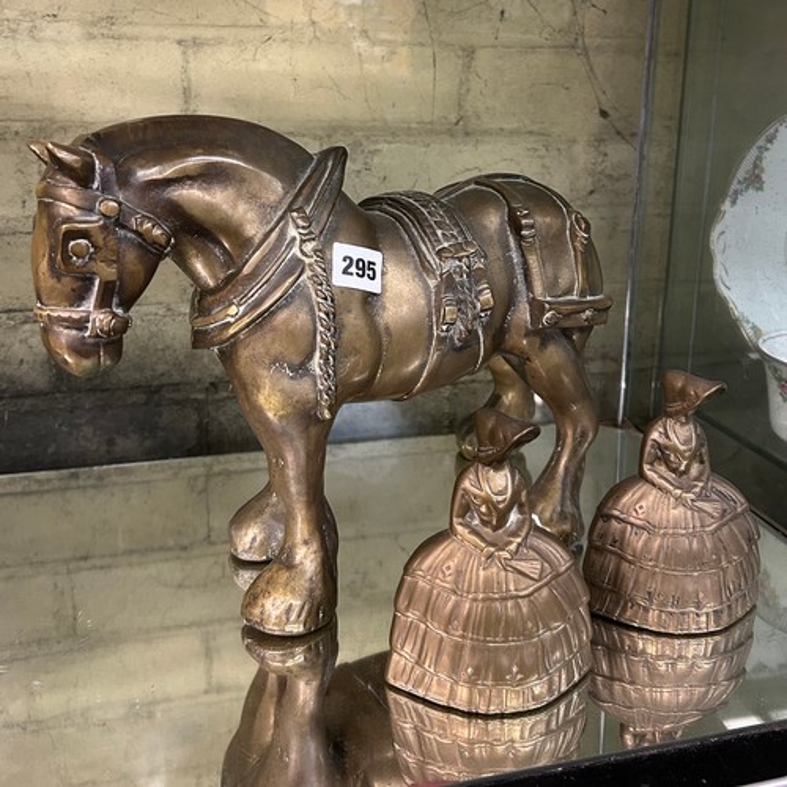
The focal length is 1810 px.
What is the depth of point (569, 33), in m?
1.110
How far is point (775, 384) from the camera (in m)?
1.021
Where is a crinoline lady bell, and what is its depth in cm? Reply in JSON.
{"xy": [490, 595], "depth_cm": 77.8}
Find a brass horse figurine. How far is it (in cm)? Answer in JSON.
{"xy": [320, 309], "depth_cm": 80.8}
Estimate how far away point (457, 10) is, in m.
1.079
